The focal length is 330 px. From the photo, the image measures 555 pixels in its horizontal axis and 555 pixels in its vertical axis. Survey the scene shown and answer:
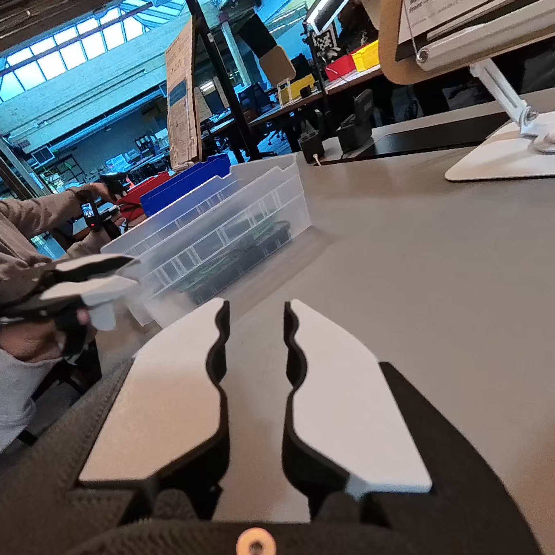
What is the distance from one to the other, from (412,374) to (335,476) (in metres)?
0.180

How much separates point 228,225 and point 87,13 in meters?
6.799

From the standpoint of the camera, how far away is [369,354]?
0.322ft

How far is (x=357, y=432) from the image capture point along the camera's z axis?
0.071 m

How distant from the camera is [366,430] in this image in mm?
72

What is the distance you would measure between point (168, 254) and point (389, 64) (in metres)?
0.335

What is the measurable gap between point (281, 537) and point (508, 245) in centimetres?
32.1

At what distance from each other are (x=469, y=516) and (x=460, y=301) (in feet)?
0.762

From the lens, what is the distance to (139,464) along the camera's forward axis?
6.0 cm

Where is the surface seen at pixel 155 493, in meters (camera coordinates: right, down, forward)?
(-0.023, 0.042, 0.057)

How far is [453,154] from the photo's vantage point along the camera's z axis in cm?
51.6

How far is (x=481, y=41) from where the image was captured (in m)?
0.329

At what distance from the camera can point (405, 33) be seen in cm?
39.4

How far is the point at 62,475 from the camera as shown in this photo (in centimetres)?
5.7

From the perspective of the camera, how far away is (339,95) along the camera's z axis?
2.390 meters

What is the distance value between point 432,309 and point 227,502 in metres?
0.206

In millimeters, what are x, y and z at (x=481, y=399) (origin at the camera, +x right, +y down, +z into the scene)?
(116, 72, 189)

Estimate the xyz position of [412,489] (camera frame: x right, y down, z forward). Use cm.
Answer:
(2.6, 4.1, 6.0)
